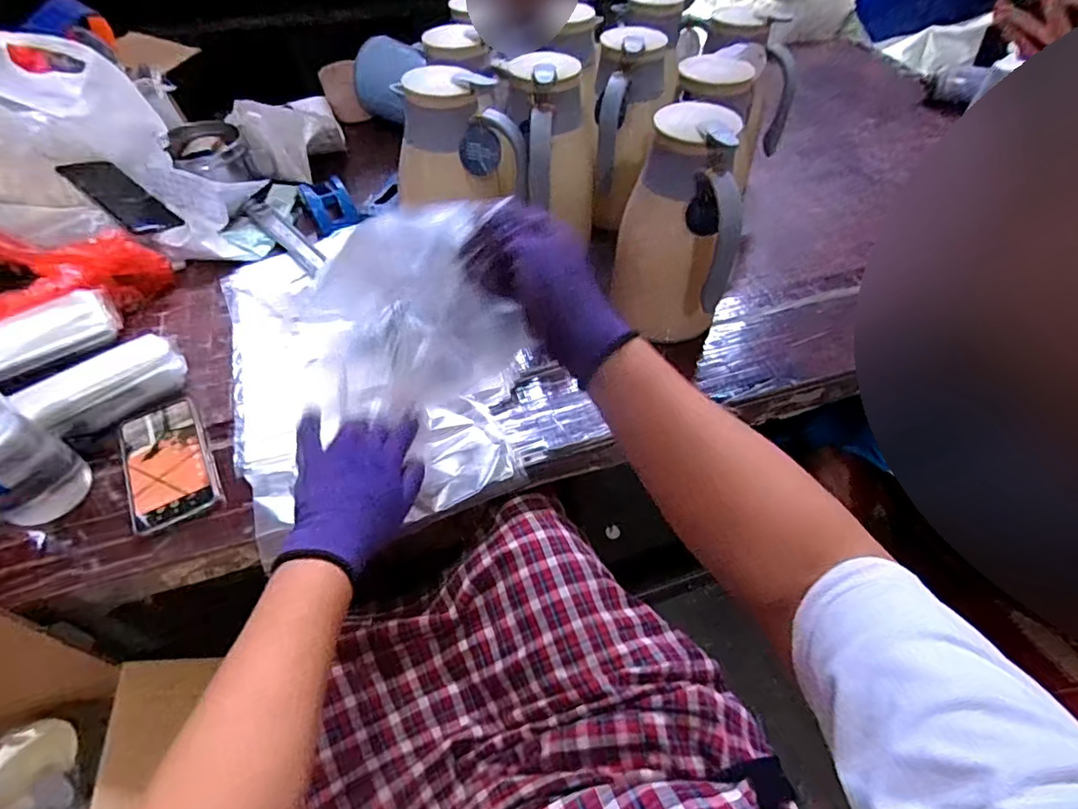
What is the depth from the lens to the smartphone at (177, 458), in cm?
57.7
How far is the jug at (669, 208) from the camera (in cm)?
62.5
